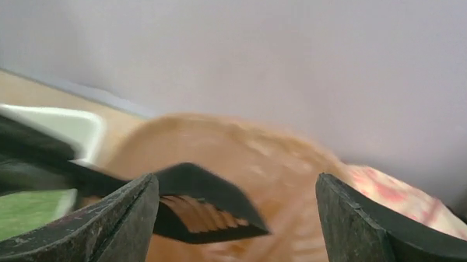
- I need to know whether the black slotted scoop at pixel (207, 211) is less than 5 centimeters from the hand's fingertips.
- no
